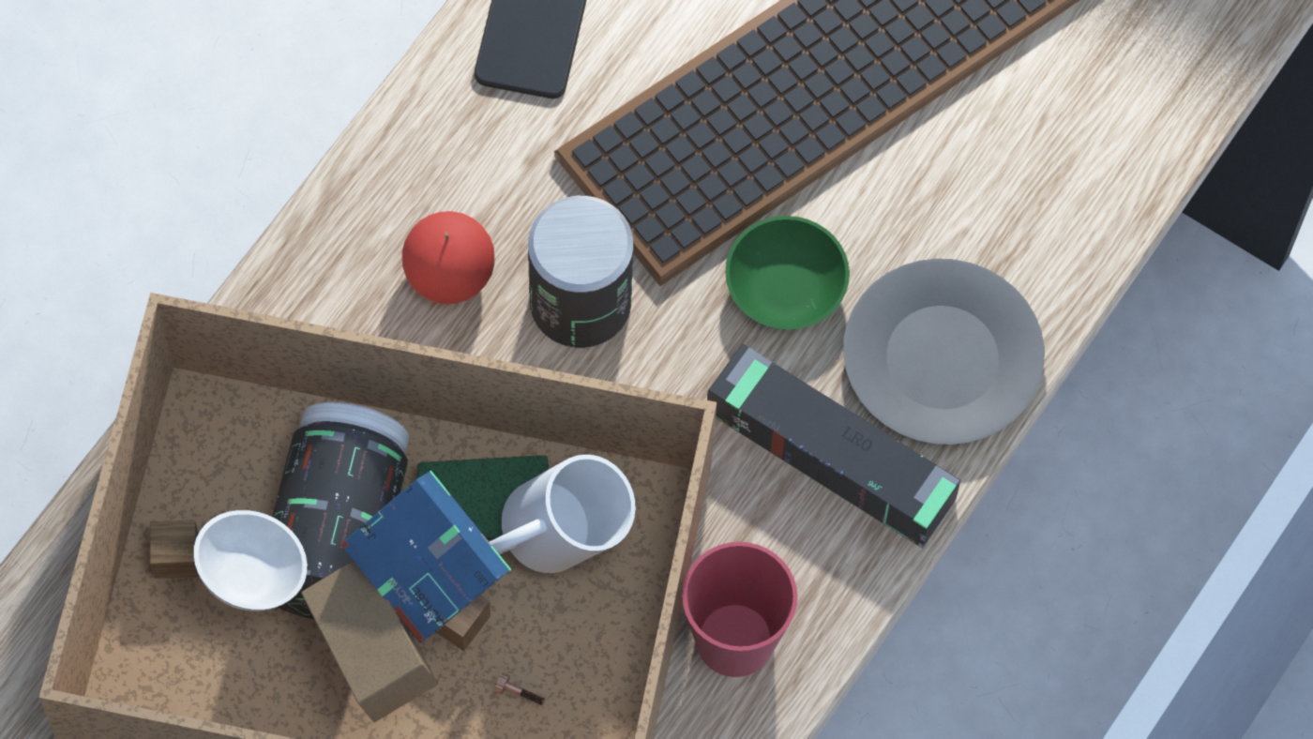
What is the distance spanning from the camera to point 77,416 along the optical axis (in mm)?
3745

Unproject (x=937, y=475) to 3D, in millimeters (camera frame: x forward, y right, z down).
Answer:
(2807, 198, 74)

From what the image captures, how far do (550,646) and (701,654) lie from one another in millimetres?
108

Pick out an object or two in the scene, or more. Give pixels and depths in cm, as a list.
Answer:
- box [425,556]: 267.2 cm
- bowl [787,272]: 290.6 cm

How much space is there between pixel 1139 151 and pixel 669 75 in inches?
13.86

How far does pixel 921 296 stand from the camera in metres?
2.896

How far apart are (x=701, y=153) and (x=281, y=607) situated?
46.2 centimetres

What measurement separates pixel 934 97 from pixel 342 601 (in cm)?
61.1

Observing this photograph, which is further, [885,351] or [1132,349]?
[1132,349]

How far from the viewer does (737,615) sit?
280.4 cm

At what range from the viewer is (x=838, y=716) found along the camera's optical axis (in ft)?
11.961

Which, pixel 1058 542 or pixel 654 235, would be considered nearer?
pixel 654 235

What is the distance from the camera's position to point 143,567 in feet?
9.223

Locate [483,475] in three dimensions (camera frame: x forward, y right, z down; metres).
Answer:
(2.815, -0.122, 0.075)

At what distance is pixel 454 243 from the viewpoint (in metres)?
2.847

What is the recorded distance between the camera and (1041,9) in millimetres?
2980

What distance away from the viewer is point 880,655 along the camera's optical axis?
366.9 cm
